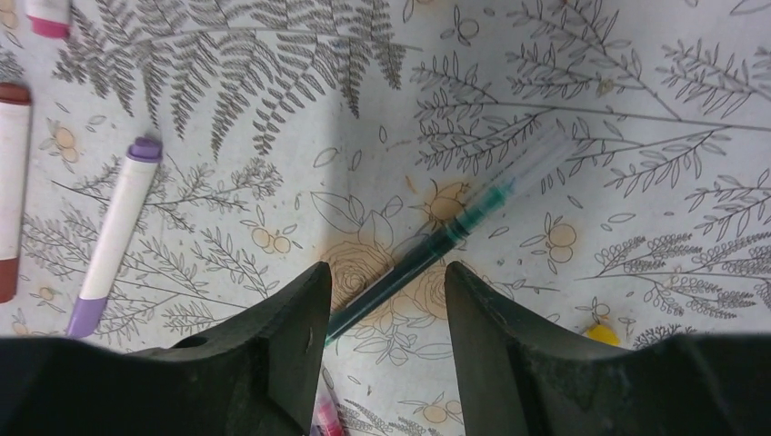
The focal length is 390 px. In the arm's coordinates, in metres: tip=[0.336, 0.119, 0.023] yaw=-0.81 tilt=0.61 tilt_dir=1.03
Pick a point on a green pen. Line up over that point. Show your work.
Green pen: pixel (550, 150)
Going straight down, the gripper lands at: (397, 251)
Error right in the image ≈ 0.058 m
Error up in the image ≈ 0.044 m
Image right, in the arm's axes = (cos(yaw), sin(yaw)) = (cos(-0.81), sin(-0.81)) = (0.689, -0.724)
Image up, in the arm's axes = (-sin(yaw), cos(yaw)) = (0.724, 0.689)
Move = error right * image right + error up * image up = 0.058 * (0.689, -0.724) + 0.044 * (0.724, 0.689) = (0.072, -0.012) m
Target = tip + move = (0.336, 0.119) + (0.072, -0.012) = (0.408, 0.107) m
Length of the move = sqrt(0.072^2 + (-0.012)^2) = 0.073 m
Lined up to begin with (within 0.02 m)? 0.073 >= 0.02, so no
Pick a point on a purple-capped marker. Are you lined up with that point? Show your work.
Purple-capped marker: pixel (145, 150)
Going straight down, the gripper lands at: (397, 251)
Error right in the image ≈ -0.109 m
Error up in the image ≈ 0.043 m
Image right, in the arm's axes = (cos(yaw), sin(yaw)) = (cos(-0.81), sin(-0.81)) = (0.689, -0.724)
Image up, in the arm's axes = (-sin(yaw), cos(yaw)) = (0.724, 0.689)
Move = error right * image right + error up * image up = -0.109 * (0.689, -0.724) + 0.043 * (0.724, 0.689) = (-0.044, 0.109) m
Target = tip + move = (0.336, 0.119) + (-0.044, 0.109) = (0.292, 0.228) m
Length of the move = sqrt((-0.044)^2 + 0.109^2) = 0.118 m
Lined up (within 0.02 m)? 0.118 >= 0.02, so no
